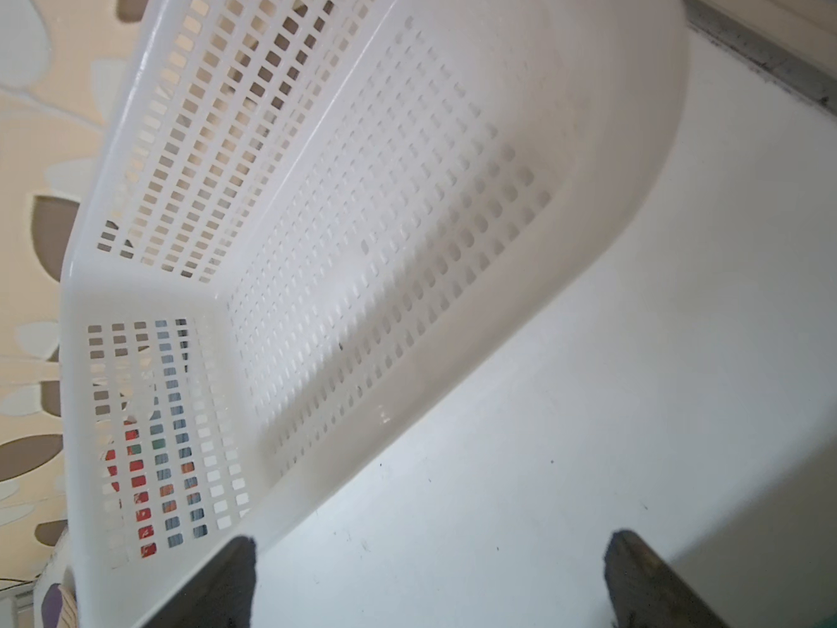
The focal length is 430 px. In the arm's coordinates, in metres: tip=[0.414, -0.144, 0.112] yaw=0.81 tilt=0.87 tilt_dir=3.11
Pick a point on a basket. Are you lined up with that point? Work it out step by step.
Basket: at (391, 136)
Going straight down, the gripper lands at: (570, 489)
Gap right in the image ≈ -0.093 m
Gap up in the image ≈ 0.172 m
Image right, in the arm's axes = (cos(yaw), sin(yaw)) = (cos(0.81), sin(0.81)) = (0.689, 0.724)
Image up, in the arm's axes = (-sin(yaw), cos(yaw)) = (-0.724, 0.689)
Move = gap right × image right + gap up × image up = -0.093 × (0.689, 0.724) + 0.172 × (-0.724, 0.689) = (-0.189, 0.051) m
Goal = tip + move = (0.414, -0.144) + (-0.189, 0.051) = (0.225, -0.093) m
Length of the move = √((-0.189)² + 0.051²) = 0.196 m
Lined up (within 0.02 m)? 0.196 ≥ 0.02, so no
